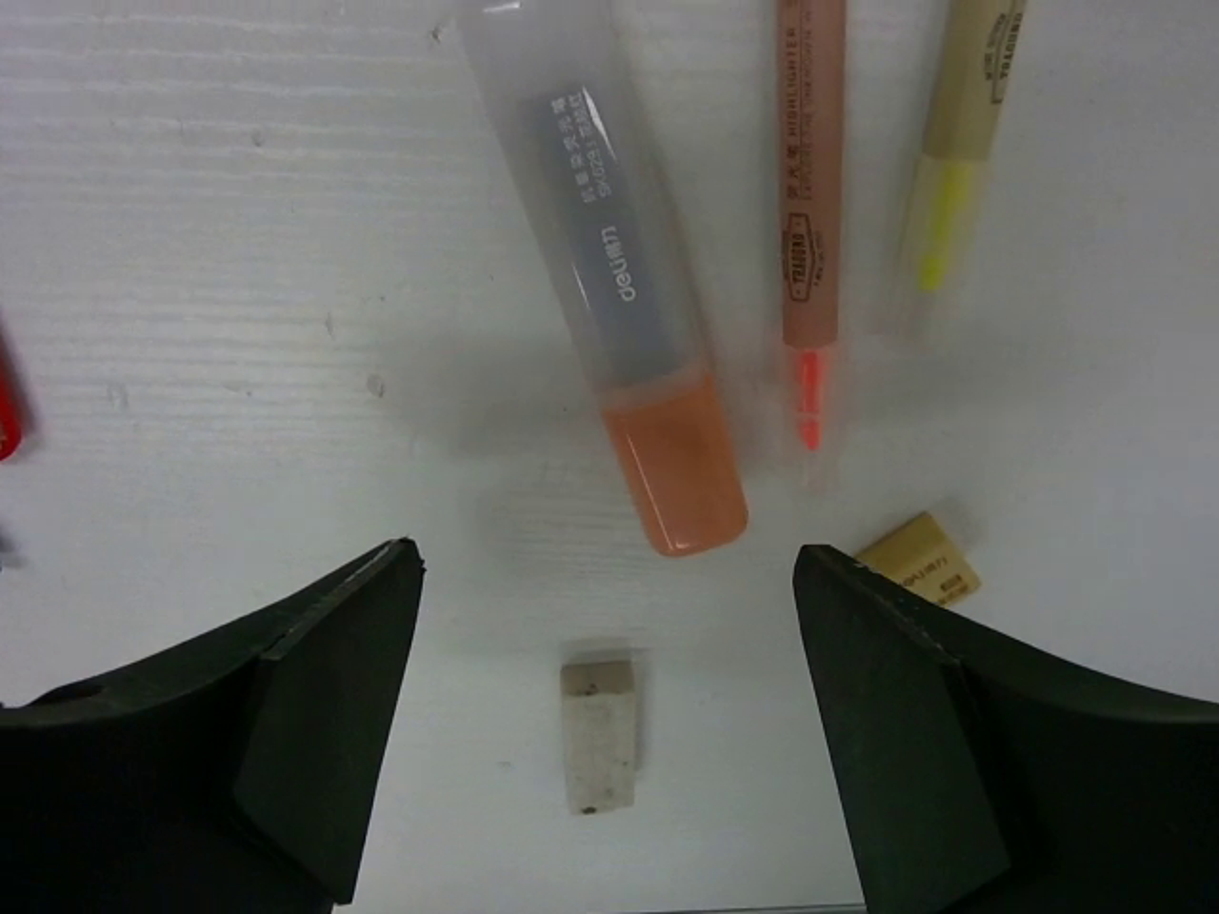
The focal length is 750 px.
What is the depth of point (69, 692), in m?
0.08
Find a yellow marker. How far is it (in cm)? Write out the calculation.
Position in the image: (976, 86)
Edges: (922, 151), (987, 165)
Span in the image = sqrt((987 - 922)**2 + (165 - 151)**2) = 66 px
Real span ~ 1.2 cm
Depth = focal length * real span / span in the image = 750 * 1.2 / 66 = 13.6 cm
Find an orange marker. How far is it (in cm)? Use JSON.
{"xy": [819, 99], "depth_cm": 12.7}
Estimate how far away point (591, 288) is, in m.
0.14
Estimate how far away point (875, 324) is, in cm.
15.6
